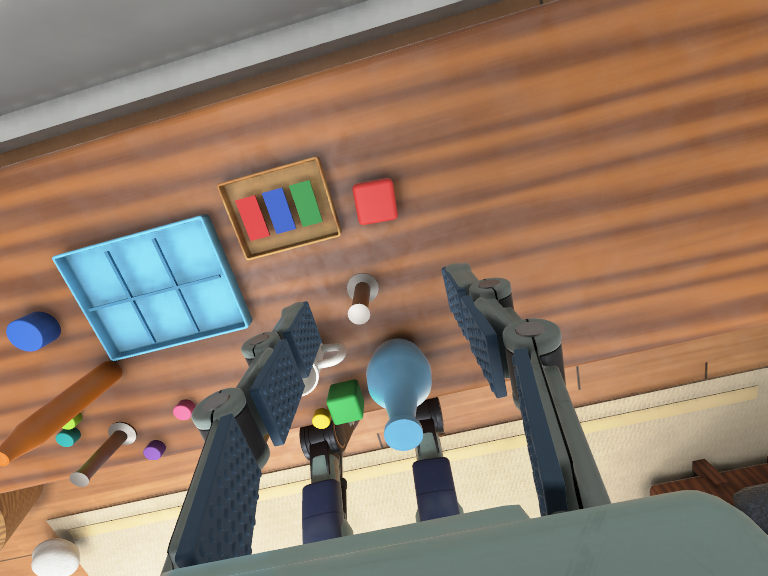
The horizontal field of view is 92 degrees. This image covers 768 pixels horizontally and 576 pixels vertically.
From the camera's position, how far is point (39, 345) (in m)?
0.506

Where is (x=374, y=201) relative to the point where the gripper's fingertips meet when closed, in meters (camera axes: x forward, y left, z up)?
(0.276, 0.009, 0.120)

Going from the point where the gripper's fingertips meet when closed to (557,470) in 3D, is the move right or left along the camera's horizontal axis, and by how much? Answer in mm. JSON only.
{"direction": "right", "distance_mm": 33}

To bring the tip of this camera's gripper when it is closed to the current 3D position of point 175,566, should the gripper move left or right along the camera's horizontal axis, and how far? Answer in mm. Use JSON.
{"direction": "left", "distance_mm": 38}

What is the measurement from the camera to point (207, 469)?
0.089m

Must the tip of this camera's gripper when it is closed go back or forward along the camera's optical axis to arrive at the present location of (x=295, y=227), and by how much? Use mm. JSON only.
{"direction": "forward", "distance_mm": 294}

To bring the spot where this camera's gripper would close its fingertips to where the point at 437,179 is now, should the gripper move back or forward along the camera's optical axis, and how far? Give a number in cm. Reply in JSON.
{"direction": "forward", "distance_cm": 29.7}

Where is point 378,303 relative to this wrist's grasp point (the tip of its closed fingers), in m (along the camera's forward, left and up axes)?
(0.353, 0.006, -0.006)

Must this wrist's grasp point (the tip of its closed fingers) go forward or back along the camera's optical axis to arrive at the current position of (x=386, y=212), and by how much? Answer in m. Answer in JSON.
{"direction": "forward", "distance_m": 0.280}

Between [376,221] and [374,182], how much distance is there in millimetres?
46

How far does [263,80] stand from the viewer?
1.082m

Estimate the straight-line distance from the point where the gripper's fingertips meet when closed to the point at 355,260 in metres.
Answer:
0.338

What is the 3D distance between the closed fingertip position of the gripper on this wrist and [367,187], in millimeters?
303

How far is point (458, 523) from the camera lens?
48 millimetres

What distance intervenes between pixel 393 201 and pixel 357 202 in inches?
1.72

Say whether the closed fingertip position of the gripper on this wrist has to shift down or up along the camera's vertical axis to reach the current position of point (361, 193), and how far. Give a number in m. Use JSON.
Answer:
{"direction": "up", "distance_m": 0.129}

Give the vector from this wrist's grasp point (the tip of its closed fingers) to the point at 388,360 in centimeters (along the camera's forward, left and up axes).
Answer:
(30.1, -0.8, -7.7)

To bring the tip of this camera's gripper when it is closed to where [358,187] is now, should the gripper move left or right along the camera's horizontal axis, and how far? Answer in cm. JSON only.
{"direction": "left", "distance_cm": 2.8}

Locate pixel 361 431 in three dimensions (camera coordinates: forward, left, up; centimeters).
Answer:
(150.7, 9.2, -58.7)
